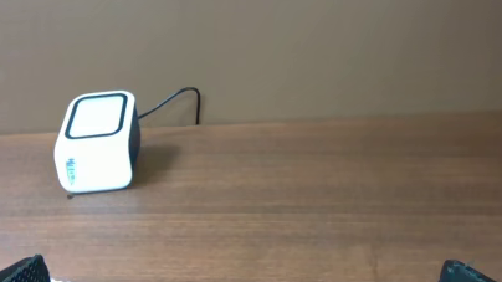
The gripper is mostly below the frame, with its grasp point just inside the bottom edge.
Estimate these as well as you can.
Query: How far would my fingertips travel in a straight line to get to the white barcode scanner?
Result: 41.4 centimeters.
